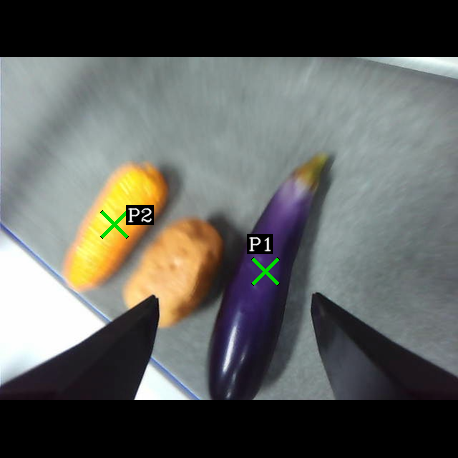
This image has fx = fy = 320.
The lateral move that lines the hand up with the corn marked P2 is 4.3in to the left.
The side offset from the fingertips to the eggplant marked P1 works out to 0.8in to the right.
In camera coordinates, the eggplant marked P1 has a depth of 9.0in.
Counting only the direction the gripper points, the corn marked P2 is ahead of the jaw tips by 6.5in.
